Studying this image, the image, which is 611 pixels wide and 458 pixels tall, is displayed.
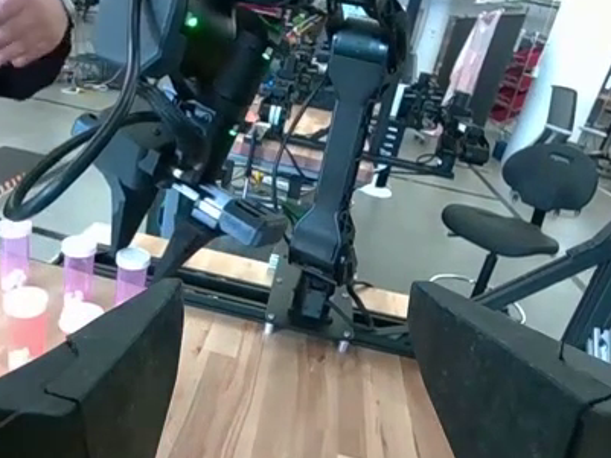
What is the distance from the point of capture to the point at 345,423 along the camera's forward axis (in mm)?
570

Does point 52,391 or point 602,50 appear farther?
point 602,50

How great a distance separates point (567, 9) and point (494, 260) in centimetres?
327.4

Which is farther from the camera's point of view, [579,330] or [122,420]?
[579,330]

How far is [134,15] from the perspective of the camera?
0.982ft

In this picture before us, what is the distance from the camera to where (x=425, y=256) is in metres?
3.108

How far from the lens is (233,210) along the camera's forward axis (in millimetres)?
398

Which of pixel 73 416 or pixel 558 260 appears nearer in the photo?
pixel 73 416

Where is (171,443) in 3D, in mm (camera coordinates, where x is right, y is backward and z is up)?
(-135, -487, -215)

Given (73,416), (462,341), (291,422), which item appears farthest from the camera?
(291,422)

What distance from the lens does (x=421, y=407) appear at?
631 millimetres

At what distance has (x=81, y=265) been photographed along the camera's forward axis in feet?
1.266

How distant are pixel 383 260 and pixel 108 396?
9.540 ft

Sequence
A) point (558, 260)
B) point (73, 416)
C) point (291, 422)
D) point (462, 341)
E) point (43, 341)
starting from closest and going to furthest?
point (73, 416) → point (462, 341) → point (43, 341) → point (291, 422) → point (558, 260)

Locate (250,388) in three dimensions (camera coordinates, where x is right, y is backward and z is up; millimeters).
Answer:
(-67, -585, -190)

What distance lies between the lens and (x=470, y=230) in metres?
2.298

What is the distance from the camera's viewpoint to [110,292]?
44.1 centimetres

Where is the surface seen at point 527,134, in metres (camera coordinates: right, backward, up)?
(2.069, -4.797, 0.889)

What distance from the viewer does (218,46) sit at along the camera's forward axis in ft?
1.077

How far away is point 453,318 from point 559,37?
207.33 inches

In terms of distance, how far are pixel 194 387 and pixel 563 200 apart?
7.376 feet

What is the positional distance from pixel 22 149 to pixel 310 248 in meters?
3.528

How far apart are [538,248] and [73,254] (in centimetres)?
207.4
